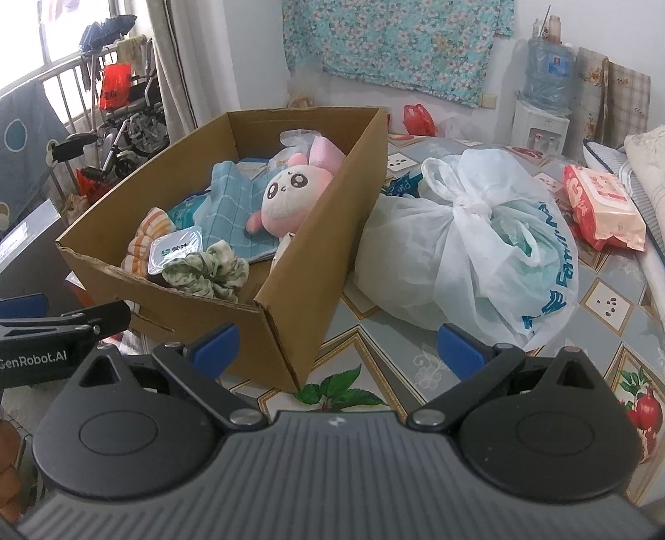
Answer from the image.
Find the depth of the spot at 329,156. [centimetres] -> Approx. 41.2 cm.
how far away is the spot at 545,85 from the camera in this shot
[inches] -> Approx. 47.3 in.
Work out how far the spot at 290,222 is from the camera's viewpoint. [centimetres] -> Approx. 32.4 cm.
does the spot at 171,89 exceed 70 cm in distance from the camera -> Yep.
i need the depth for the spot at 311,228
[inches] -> Approx. 8.3 in.
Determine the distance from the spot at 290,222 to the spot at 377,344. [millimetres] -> Approx. 153 mm.
